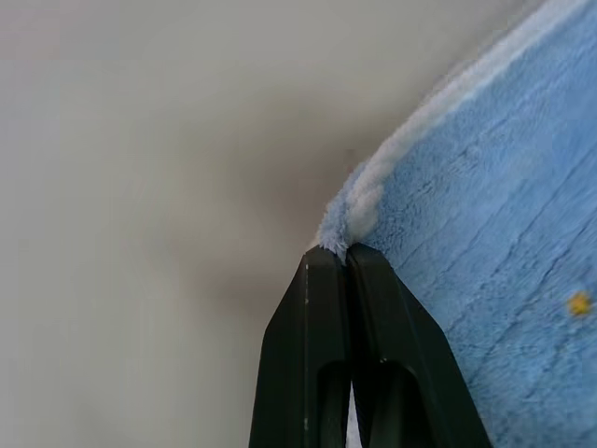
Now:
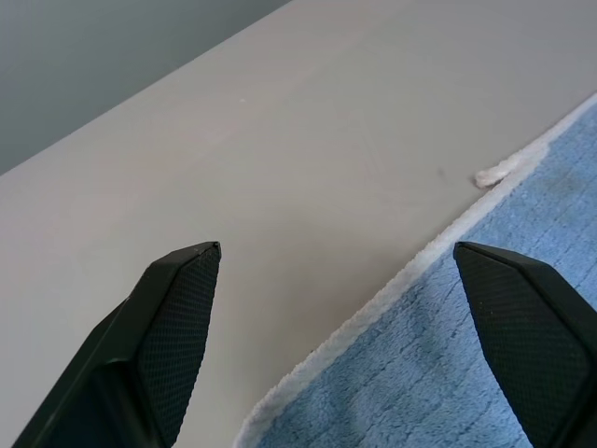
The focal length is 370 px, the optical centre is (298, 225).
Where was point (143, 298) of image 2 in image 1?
on the gripper
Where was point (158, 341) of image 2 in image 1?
on the gripper
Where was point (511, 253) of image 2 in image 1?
on the gripper
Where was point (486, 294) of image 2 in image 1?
on the gripper
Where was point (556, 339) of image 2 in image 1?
on the gripper
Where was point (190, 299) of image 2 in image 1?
on the gripper
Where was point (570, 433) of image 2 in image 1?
on the gripper
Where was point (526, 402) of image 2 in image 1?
on the gripper
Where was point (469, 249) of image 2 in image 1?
on the gripper
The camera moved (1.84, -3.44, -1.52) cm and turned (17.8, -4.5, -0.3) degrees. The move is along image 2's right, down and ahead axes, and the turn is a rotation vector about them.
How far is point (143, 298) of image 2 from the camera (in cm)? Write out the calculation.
Match in image 1: it moves with the camera, so can't triangulate
Estimated depth ≈ 6.7 cm
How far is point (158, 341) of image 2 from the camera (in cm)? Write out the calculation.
Match in image 1: it moves with the camera, so can't triangulate
Estimated depth ≈ 6.4 cm
